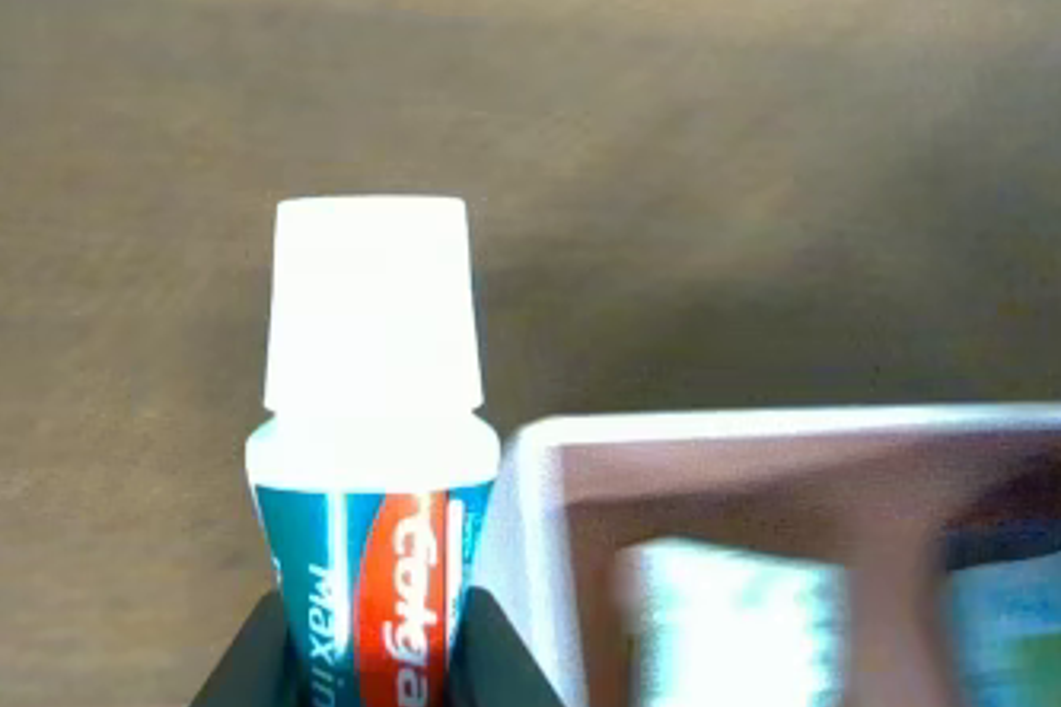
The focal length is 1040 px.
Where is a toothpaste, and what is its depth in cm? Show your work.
Location: (374, 450)
Opposite edges: (262, 523), (479, 523)
Apparent span = 479 - 262 = 217 px
Physical span ≈ 1.8 cm
Distance from the camera = focal length · physical span / apparent span = 1040 · 1.8 / 217 = 8.6 cm
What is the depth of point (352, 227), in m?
0.087
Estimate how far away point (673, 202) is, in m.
0.355
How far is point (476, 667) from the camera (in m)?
0.077
